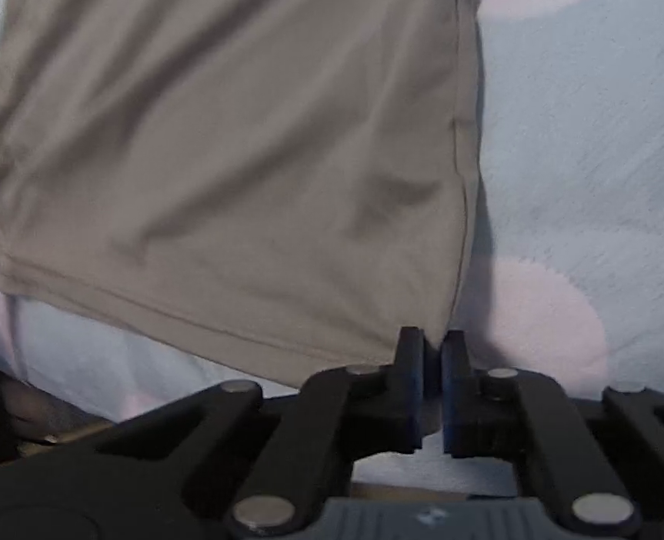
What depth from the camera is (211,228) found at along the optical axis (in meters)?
0.23

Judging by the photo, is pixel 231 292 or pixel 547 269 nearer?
pixel 547 269

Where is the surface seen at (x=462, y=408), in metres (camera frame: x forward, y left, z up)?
(0.097, -0.022, -0.024)

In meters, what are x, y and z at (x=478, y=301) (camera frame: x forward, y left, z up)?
(0.180, -0.046, -0.010)

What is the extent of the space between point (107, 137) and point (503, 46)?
185 millimetres

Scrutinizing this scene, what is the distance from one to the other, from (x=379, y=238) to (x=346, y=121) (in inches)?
1.69

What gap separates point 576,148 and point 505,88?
0.03m

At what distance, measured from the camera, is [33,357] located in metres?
0.31

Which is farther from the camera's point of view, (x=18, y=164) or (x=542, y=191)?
(x=18, y=164)

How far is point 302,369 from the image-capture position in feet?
0.68

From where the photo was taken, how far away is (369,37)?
7.53 inches

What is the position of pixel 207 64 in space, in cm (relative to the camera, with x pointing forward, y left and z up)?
(22.7, 5.4, 8.3)

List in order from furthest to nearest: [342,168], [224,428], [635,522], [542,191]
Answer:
[342,168] → [542,191] → [224,428] → [635,522]

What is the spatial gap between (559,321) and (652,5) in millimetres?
105

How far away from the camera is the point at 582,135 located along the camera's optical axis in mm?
161

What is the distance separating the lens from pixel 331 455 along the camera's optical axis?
0.250 ft

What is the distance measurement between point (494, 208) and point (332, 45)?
0.276ft

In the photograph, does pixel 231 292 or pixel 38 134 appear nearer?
pixel 231 292

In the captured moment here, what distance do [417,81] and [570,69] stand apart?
0.166 ft

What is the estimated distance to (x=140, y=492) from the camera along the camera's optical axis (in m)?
0.07

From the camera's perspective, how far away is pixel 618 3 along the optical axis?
0.497ft

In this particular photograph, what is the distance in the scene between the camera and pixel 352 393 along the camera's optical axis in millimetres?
97

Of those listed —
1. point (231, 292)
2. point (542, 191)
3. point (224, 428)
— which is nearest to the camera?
point (224, 428)
